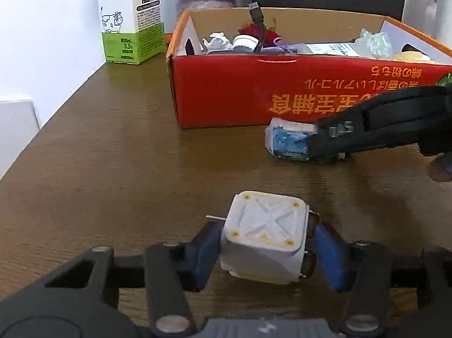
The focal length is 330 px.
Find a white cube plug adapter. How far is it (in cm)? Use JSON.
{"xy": [264, 243], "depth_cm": 13.1}
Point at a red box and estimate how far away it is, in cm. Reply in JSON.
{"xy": [255, 94], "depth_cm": 27.5}
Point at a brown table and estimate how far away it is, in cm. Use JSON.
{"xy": [107, 171], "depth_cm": 23.3}
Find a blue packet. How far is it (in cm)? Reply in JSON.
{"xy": [287, 141], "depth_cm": 24.7}
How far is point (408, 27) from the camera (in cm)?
41.9
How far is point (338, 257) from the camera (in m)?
0.101
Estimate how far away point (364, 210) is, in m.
0.215
